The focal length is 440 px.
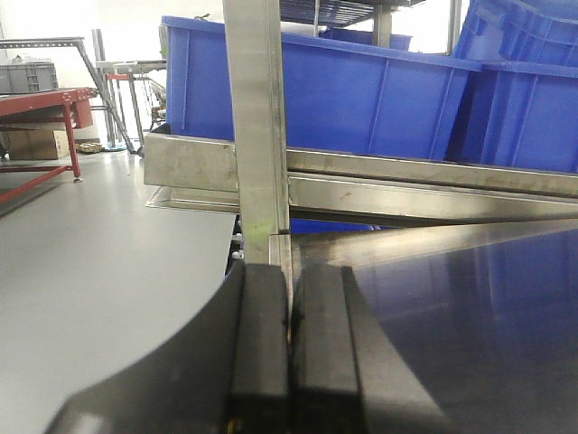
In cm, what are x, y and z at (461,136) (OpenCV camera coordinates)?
(30.2, -10.0, 74.0)

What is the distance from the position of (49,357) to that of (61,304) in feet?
1.105

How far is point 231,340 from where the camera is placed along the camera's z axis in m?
0.082

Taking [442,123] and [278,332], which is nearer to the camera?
[278,332]

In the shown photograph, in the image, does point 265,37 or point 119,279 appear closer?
point 265,37

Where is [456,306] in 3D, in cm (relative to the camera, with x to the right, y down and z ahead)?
(15.6, 9.6, 39.1)

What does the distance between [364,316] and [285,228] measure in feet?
1.619

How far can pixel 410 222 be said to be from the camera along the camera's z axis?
1.970 ft

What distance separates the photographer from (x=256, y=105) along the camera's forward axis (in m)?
0.541

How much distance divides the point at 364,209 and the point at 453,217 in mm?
120

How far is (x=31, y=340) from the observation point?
4.574 feet

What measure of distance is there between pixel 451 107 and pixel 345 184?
23.7 centimetres

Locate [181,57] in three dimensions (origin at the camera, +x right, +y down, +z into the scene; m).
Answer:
(-0.137, -0.200, 0.645)

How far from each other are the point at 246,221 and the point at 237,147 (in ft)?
0.320

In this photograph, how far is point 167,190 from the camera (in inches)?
26.73

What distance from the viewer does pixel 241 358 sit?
3.03 inches

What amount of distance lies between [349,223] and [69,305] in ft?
4.425

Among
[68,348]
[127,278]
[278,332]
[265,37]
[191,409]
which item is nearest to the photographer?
[191,409]

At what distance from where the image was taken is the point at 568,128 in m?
0.638

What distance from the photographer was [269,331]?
8.5 cm

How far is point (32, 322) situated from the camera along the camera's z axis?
149.8 centimetres

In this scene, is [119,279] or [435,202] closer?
[435,202]

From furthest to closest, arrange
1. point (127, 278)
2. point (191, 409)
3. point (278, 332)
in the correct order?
point (127, 278) → point (278, 332) → point (191, 409)
